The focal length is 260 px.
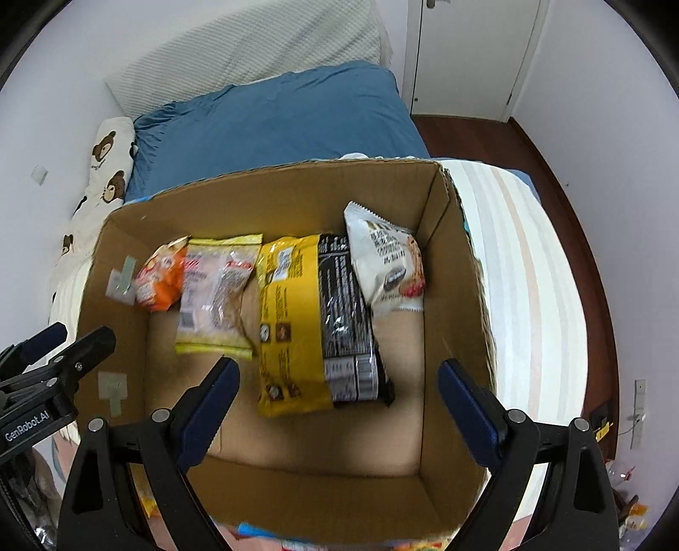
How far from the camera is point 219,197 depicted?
18.4cm

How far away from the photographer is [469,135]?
1.42 meters

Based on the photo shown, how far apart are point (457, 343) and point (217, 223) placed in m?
0.22

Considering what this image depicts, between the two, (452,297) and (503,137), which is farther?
(503,137)

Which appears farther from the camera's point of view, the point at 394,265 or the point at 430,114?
the point at 430,114

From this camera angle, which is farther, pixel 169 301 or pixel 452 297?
pixel 169 301

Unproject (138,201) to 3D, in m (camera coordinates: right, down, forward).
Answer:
(-0.180, -0.081, 0.174)

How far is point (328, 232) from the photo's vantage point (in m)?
0.23

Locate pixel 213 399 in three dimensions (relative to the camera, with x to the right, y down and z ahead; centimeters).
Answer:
(-4.5, 3.9, 8.1)

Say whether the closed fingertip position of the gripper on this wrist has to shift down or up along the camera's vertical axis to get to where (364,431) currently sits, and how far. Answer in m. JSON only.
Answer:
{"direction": "down", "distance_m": 0.082}

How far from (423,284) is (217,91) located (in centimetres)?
146.3

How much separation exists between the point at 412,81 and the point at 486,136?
2.224 ft

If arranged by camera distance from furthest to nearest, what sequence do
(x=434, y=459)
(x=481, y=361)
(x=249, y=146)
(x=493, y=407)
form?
(x=249, y=146) → (x=434, y=459) → (x=481, y=361) → (x=493, y=407)

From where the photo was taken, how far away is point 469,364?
0.13m

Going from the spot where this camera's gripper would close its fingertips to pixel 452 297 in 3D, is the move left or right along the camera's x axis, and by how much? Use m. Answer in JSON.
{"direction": "right", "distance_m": 0.071}

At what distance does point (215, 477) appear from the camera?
0.17 m

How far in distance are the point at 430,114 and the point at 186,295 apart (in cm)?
198.4

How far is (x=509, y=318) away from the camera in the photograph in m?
0.20

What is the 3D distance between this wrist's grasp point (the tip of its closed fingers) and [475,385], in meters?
0.07

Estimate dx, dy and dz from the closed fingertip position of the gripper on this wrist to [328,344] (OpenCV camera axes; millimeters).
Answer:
(-8, 2, 58)

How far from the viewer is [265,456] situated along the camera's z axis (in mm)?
198

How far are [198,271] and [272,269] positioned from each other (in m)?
0.07

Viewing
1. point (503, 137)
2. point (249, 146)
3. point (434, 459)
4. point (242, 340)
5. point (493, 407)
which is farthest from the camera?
point (503, 137)

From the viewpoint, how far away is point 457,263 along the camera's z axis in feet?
0.48

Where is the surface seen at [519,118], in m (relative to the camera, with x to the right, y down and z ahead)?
(1.441, -1.379, 1.340)

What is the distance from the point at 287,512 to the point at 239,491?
4.7cm

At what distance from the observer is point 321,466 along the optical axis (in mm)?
193
